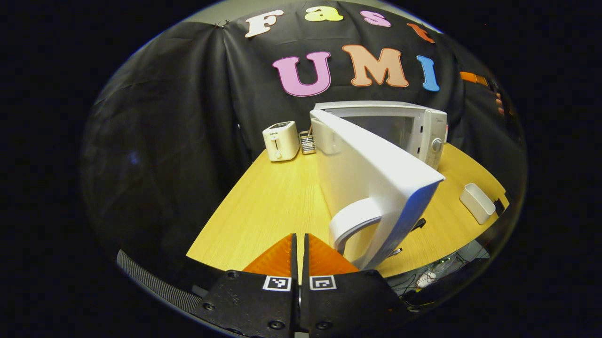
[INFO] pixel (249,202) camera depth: 41.4 cm
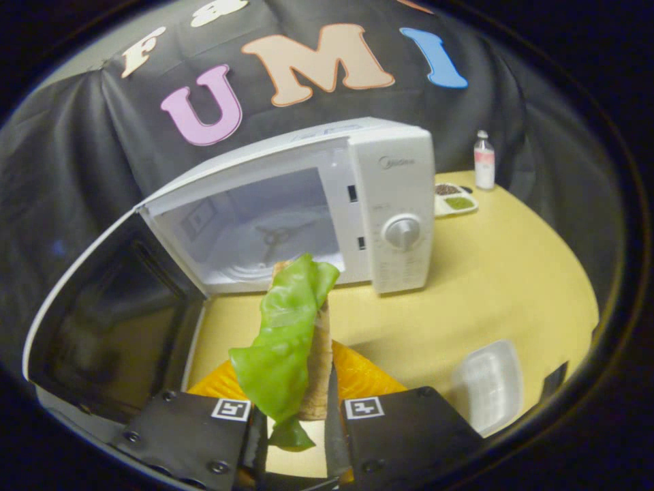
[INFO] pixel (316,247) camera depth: 38.4 cm
